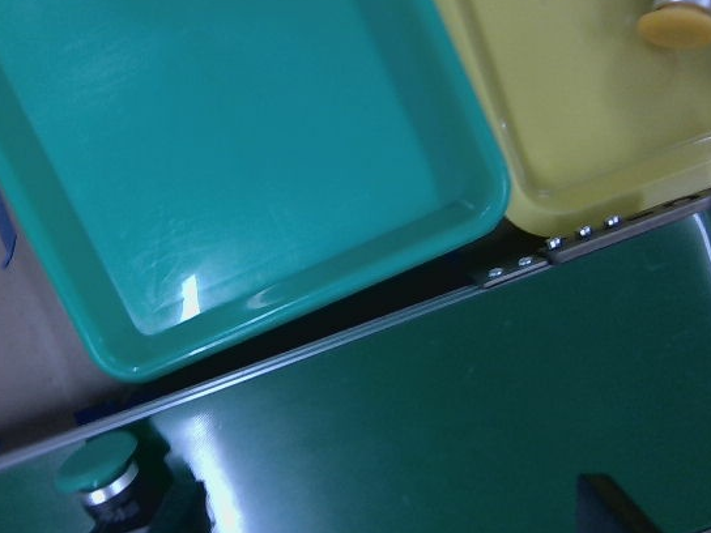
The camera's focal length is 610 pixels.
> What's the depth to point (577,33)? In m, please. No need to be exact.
0.33
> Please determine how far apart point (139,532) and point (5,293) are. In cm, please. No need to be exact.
17
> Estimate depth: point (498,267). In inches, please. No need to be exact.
12
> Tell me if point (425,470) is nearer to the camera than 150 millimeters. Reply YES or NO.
NO
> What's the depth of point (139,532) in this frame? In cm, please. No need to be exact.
28
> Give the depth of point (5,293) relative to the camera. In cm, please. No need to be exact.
36
